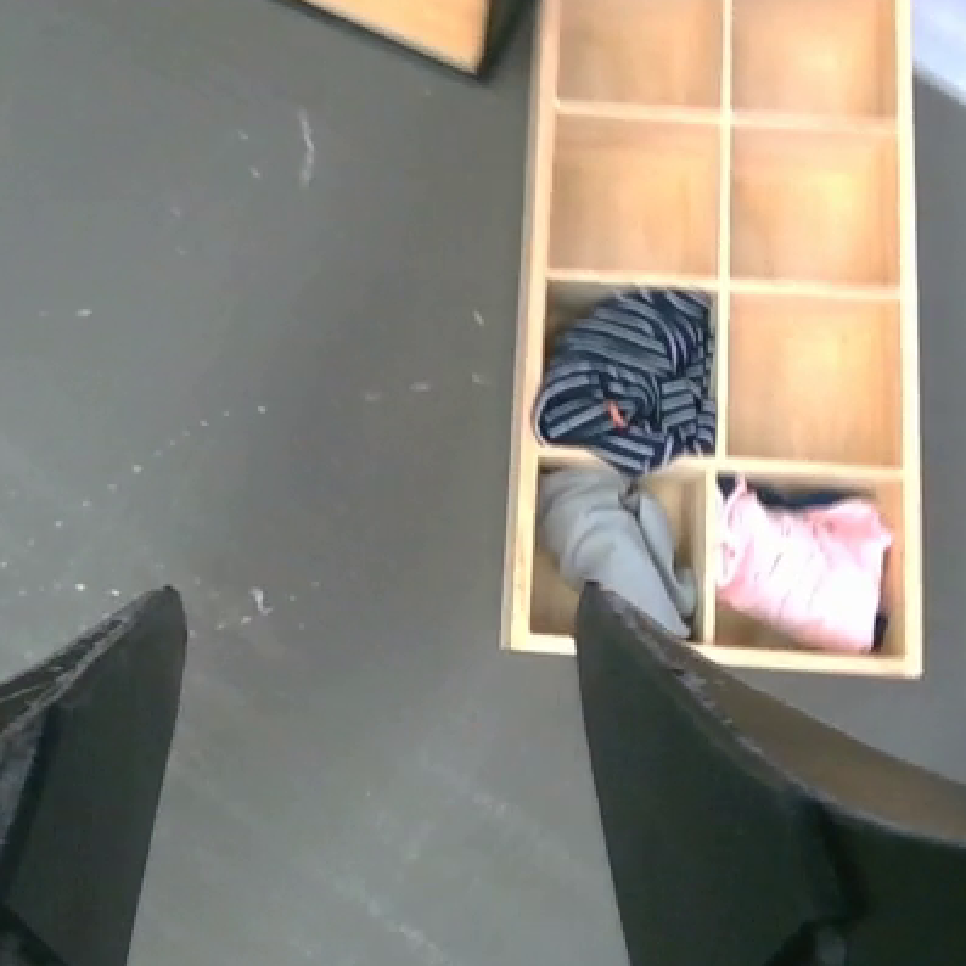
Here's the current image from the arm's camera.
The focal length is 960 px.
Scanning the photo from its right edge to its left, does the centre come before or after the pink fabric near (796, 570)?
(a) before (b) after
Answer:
b
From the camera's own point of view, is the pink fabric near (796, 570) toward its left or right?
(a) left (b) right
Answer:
b
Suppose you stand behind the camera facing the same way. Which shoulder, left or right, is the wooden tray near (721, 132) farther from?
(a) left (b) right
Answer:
a
